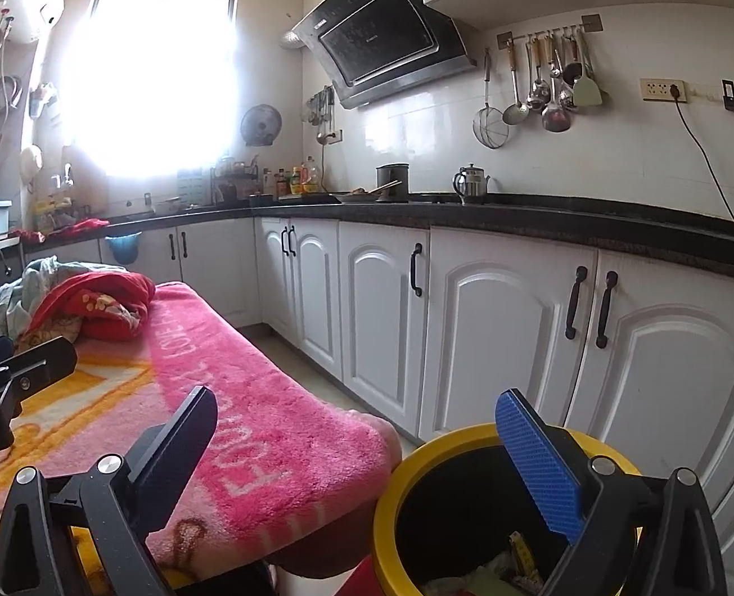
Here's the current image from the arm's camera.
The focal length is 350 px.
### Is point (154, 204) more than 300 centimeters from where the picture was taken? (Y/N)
N

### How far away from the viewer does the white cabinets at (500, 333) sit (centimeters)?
Approximately 65.6 centimeters

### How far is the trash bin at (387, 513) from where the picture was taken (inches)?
Approximately 9.8 inches

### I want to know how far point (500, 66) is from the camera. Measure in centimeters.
Approximately 101.1 centimeters

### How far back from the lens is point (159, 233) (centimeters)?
Approximately 143.4 centimeters

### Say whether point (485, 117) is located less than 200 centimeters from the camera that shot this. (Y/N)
Y

